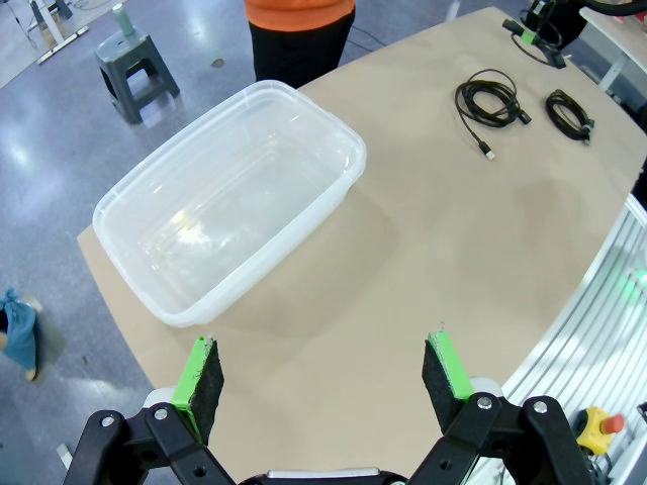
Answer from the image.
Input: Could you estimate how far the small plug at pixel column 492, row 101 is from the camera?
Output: 65.5 cm.
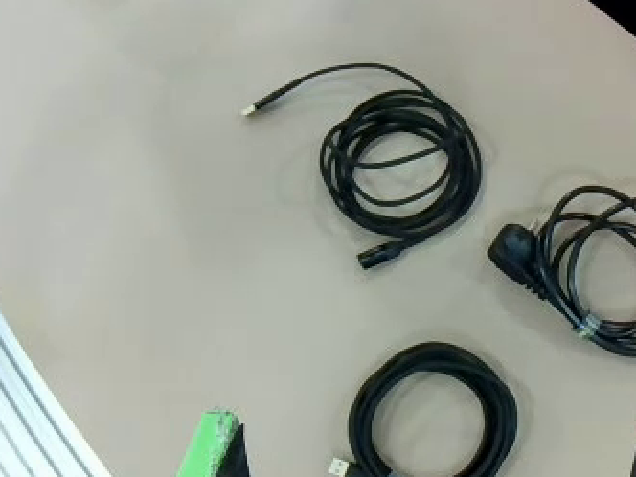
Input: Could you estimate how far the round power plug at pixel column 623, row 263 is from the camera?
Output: 51.5 cm.
